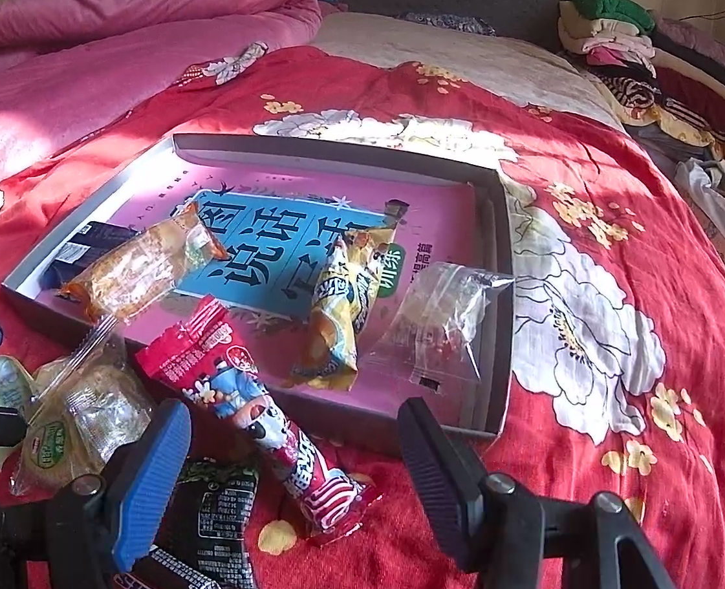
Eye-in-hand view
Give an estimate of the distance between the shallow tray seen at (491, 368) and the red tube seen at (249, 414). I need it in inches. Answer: A string stretched from the shallow tray seen at (491, 368) to the red tube seen at (249, 414) would measure 4.2 in.
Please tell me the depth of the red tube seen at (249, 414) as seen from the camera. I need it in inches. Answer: The red tube seen at (249, 414) is at a depth of 5.2 in.
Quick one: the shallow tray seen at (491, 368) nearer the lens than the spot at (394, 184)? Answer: Yep
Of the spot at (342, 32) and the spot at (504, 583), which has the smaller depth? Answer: For the spot at (342, 32) versus the spot at (504, 583), closer to the camera is the spot at (504, 583).
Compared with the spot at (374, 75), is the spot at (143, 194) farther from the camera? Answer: Nope
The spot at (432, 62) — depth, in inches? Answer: Relative to the camera, the spot at (432, 62) sits at a depth of 31.0 in.
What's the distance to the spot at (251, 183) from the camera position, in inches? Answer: The spot at (251, 183) appears at a camera distance of 12.6 in.
